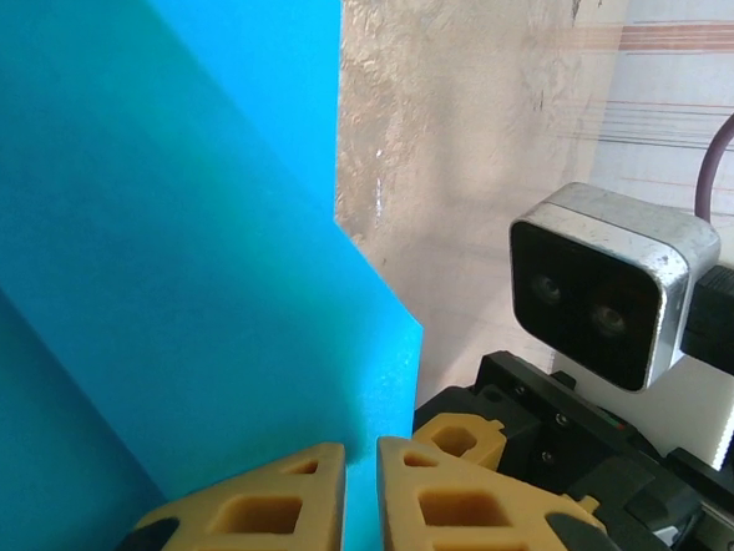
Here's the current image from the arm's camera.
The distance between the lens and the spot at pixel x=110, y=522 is 59 millimeters.
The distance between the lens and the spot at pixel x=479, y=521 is 72 millimeters.
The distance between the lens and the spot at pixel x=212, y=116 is 61 millimeters.
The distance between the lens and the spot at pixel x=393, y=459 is 80 millimeters.
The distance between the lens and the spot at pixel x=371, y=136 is 113 millimeters.
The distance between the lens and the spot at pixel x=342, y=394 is 93 millimeters.
